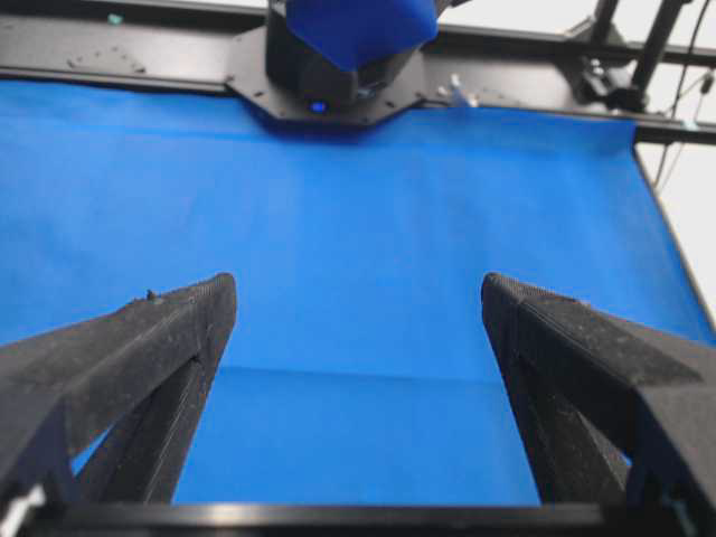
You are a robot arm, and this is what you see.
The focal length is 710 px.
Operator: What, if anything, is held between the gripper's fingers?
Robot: The gripper isn't holding anything.
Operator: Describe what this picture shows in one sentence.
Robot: Two dark gripper fingers reach over a surface covered in bright blue cloth, with a black metal frame and mount along the far edge.
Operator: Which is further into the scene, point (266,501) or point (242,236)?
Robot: Point (242,236)
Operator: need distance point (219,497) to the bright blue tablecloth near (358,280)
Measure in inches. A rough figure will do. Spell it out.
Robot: Eight inches
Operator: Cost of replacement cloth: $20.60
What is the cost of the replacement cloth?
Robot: $20.60
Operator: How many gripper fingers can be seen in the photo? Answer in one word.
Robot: Two
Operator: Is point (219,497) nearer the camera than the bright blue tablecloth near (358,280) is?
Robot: Yep
